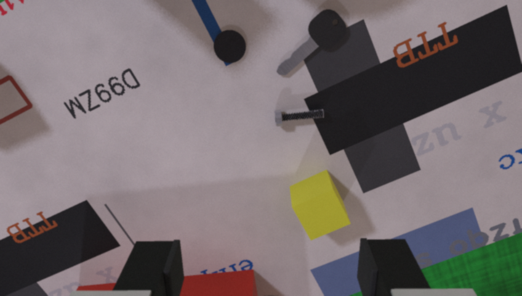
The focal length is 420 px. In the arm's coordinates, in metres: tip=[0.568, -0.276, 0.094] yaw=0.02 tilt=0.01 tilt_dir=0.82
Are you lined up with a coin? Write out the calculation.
Coin: pixel (229, 46)
Where the gripper would land: (267, 118)
Gap right in the picture ≈ -0.023 m
Gap up in the picture ≈ 0.049 m
Picture right, in the arm's axes = (cos(yaw), sin(yaw)) = (cos(0.02), sin(0.02)) = (1.000, 0.020)
Picture up, in the arm's axes = (-sin(yaw), cos(yaw)) = (-0.020, 1.000)
Move = gap right × picture right + gap up × picture up = -0.023 × (1.000, 0.020) + 0.049 × (-0.020, 1.000) = (-0.024, 0.049) m
Goal = tip + move = (0.568, -0.276) + (-0.024, 0.049) = (0.544, -0.227) m
Length of the move = √((-0.024)² + 0.049²) = 0.055 m
Lined up (within 0.02 m)? 0.055 ≥ 0.02, so no
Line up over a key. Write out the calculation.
Key: pixel (317, 38)
Where the gripper would land: (267, 118)
Gap right in the picture ≈ 0.033 m
Gap up in the picture ≈ 0.053 m
Picture right, in the arm's axes = (cos(yaw), sin(yaw)) = (cos(0.02), sin(0.02)) = (1.000, 0.020)
Picture up, in the arm's axes = (-sin(yaw), cos(yaw)) = (-0.020, 1.000)
Move = gap right × picture right + gap up × picture up = 0.033 × (1.000, 0.020) + 0.053 × (-0.020, 1.000) = (0.032, 0.054) m
Goal = tip + move = (0.568, -0.276) + (0.032, 0.054) = (0.600, -0.222) m
Length of the move = √(0.032² + 0.054²) = 0.063 m
Lined up already (within 0.02 m)? 0.063 ≥ 0.02, so no
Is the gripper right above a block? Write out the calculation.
Block: pixel (318, 205)
Where the gripper would land: (267, 118)
Gap right in the picture ≈ 0.034 m
Gap up in the picture ≈ -0.053 m
Picture right, in the arm's axes = (cos(yaw), sin(yaw)) = (cos(0.02), sin(0.02)) = (1.000, 0.020)
Picture up, in the arm's axes = (-sin(yaw), cos(yaw)) = (-0.020, 1.000)
Move = gap right × picture right + gap up × picture up = 0.034 × (1.000, 0.020) + (-0.053) × (-0.020, 1.000) = (0.035, -0.052) m
Goal = tip + move = (0.568, -0.276) + (0.035, -0.052) = (0.603, -0.328) m
Length of the move = √(0.035² + (-0.052)²) = 0.063 m
Lined up (within 0.02 m)? 0.063 ≥ 0.02, so no
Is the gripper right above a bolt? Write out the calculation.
Bolt: pixel (296, 116)
Where the gripper would land: (267, 118)
Gap right in the picture ≈ 0.020 m
Gap up in the picture ≈ 0.004 m
Picture right, in the arm's axes = (cos(yaw), sin(yaw)) = (cos(0.02), sin(0.02)) = (1.000, 0.020)
Picture up, in the arm's axes = (-sin(yaw), cos(yaw)) = (-0.020, 1.000)
Move = gap right × picture right + gap up × picture up = 0.020 × (1.000, 0.020) + 0.004 × (-0.020, 1.000) = (0.020, 0.004) m
Goal = tip + move = (0.568, -0.276) + (0.020, 0.004) = (0.588, -0.272) m
Length of the move = √(0.020² + 0.004²) = 0.02040 m
Lined up (within 0.02 m)? 0.02040 ≥ 0.02, so no
